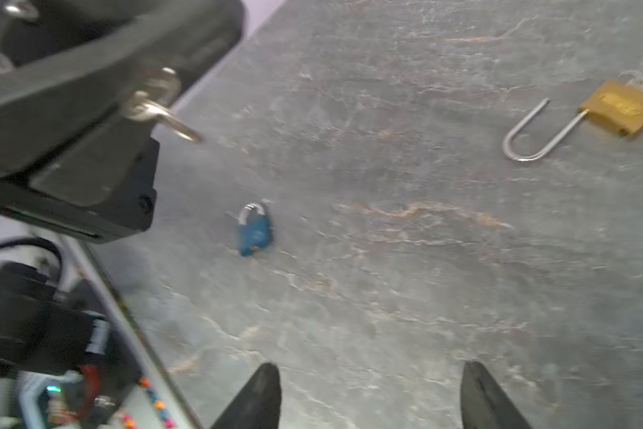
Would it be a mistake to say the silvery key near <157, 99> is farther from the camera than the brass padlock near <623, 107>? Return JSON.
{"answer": "yes"}
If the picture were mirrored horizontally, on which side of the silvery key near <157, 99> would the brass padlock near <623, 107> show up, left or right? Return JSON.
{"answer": "left"}
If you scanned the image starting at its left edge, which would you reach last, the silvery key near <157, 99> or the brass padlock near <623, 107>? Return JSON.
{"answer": "the brass padlock"}
